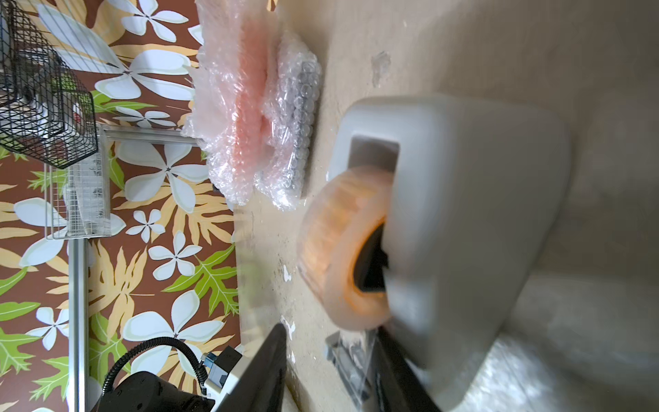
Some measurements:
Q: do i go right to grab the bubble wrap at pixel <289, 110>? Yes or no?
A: no
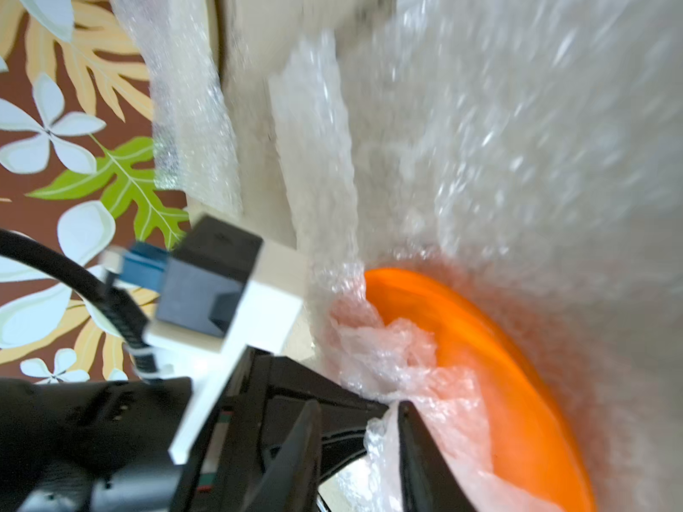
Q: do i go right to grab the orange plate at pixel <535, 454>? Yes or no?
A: yes
